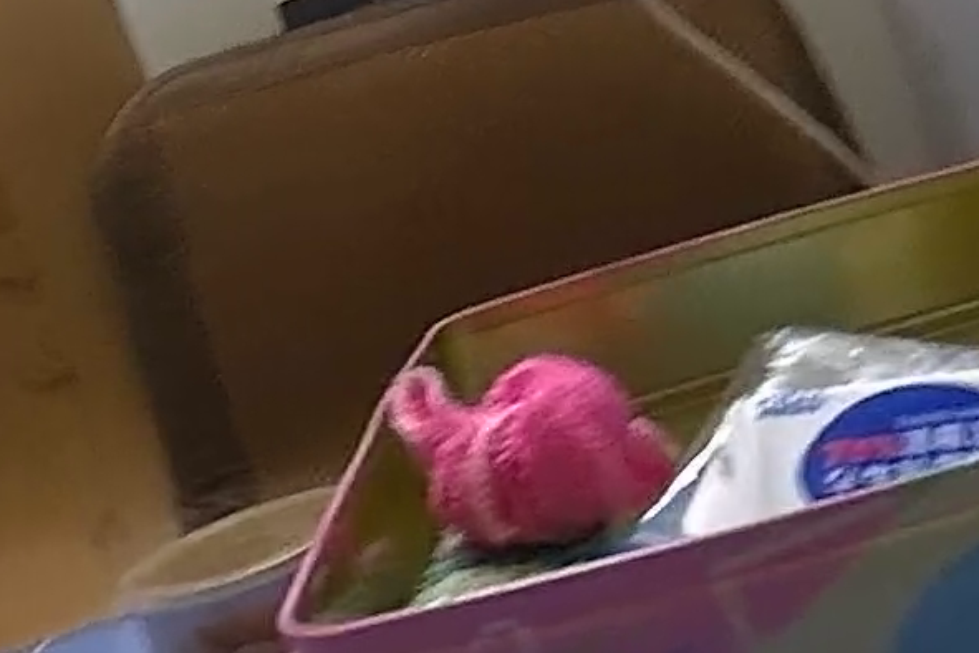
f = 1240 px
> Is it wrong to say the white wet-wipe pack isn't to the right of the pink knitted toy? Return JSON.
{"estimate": "yes"}
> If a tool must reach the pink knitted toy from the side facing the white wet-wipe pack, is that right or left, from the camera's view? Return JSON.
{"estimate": "right"}
